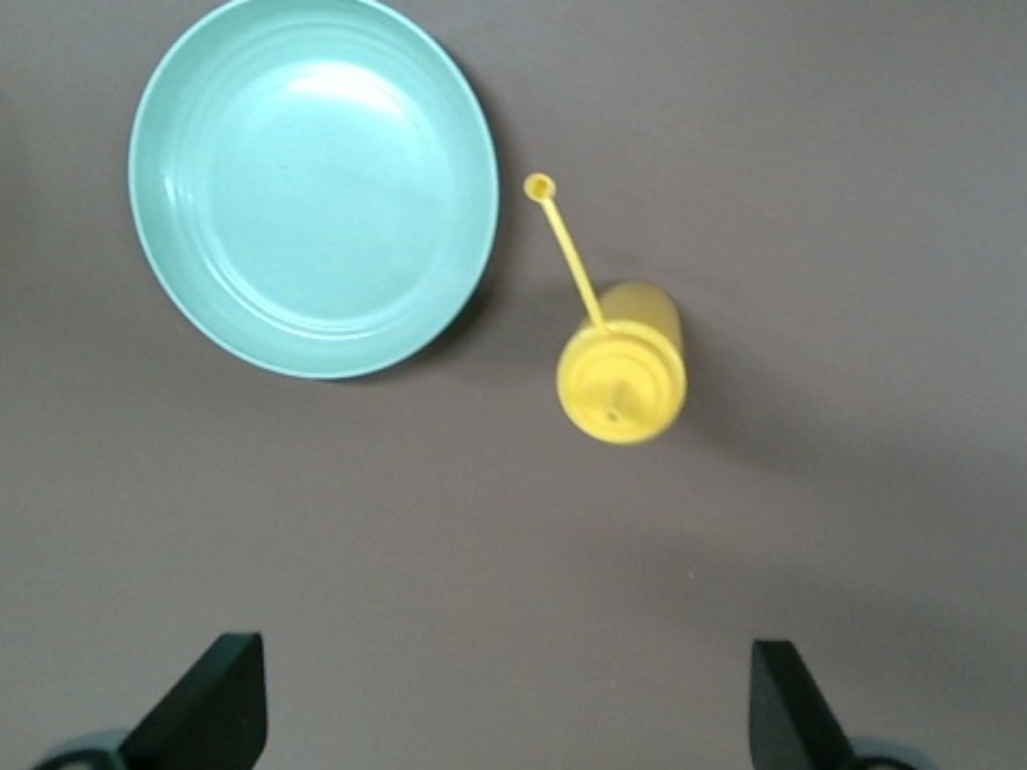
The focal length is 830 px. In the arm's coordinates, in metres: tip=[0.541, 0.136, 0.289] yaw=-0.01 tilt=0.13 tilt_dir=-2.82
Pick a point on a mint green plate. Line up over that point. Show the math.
Mint green plate: pixel (314, 164)
Where the gripper would land: (610, 379)
Error right in the picture ≈ -0.157 m
Error up in the picture ≈ 0.118 m
Picture right, in the arm's axes = (cos(yaw), sin(yaw)) = (cos(-0.01), sin(-0.01)) = (1.000, -0.010)
Picture up, in the arm's axes = (-sin(yaw), cos(yaw)) = (0.010, 1.000)
Move = error right · picture right + error up · picture up = -0.157 · (1.000, -0.010) + 0.118 · (0.010, 1.000) = (-0.156, 0.120) m
Goal = tip + move = (0.541, 0.136) + (-0.156, 0.120) = (0.385, 0.256) m
Length of the move = √((-0.156)² + 0.120²) = 0.197 m
Lined up to begin with (within 0.02 m)? 0.197 ≥ 0.02, so no
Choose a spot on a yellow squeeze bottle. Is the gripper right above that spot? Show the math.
Yellow squeeze bottle: pixel (622, 378)
Where the gripper would land: (610, 379)
Error right in the picture ≈ 0.015 m
Error up in the picture ≈ 0.029 m
Picture right, in the arm's axes = (cos(yaw), sin(yaw)) = (cos(-0.01), sin(-0.01)) = (1.000, -0.010)
Picture up, in the arm's axes = (-sin(yaw), cos(yaw)) = (0.010, 1.000)
Move = error right · picture right + error up · picture up = 0.015 · (1.000, -0.010) + 0.029 · (0.010, 1.000) = (0.015, 0.029) m
Goal = tip + move = (0.541, 0.136) + (0.015, 0.029) = (0.556, 0.165) m
Length of the move = √(0.015² + 0.029²) = 0.033 m
Lined up (within 0.02 m)? 0.033 ≥ 0.02, so no
